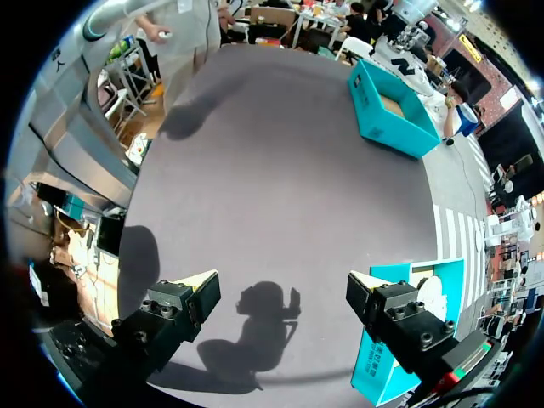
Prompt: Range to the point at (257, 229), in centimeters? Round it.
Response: 38 cm.

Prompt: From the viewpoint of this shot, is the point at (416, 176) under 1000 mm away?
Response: Yep.

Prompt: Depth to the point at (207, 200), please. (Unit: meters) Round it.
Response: 0.38 m.

